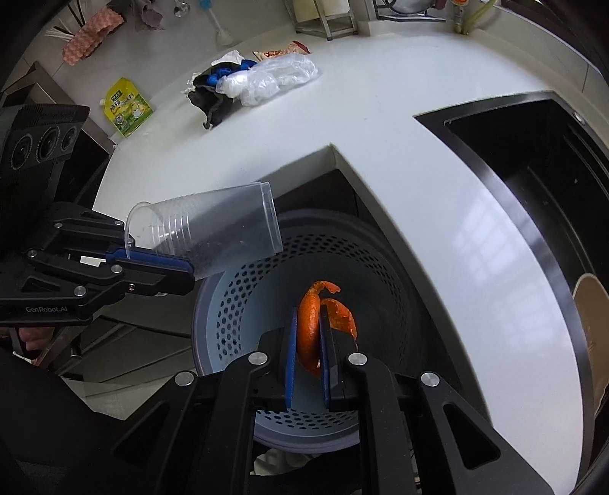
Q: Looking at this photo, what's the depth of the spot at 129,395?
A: 92.7 centimetres.
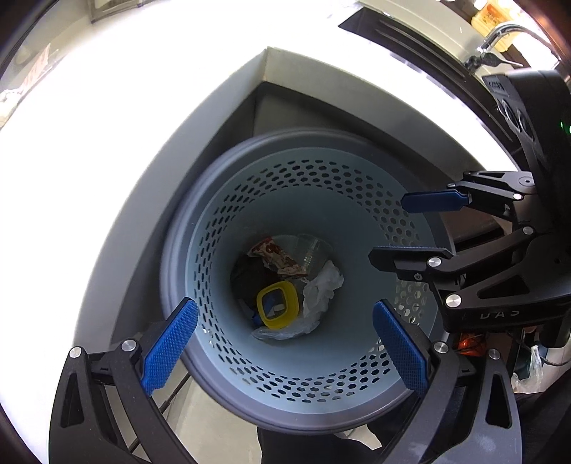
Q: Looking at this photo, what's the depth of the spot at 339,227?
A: 33.3 centimetres.
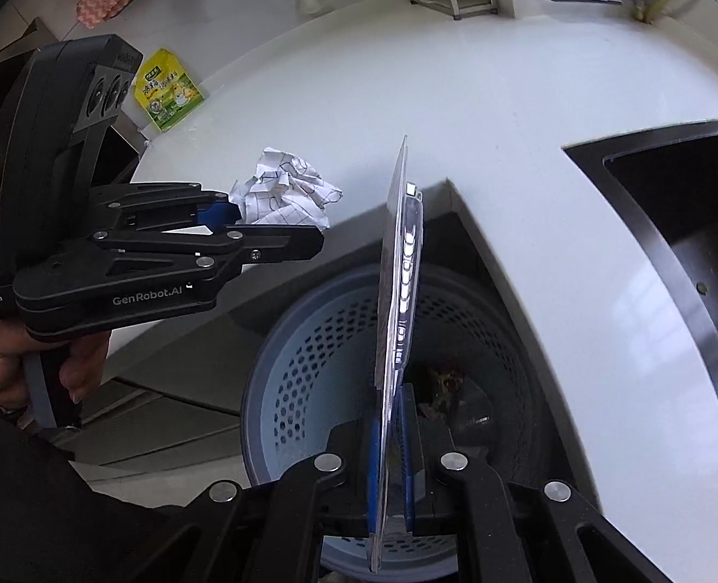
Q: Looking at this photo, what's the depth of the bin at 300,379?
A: 34.3 centimetres.
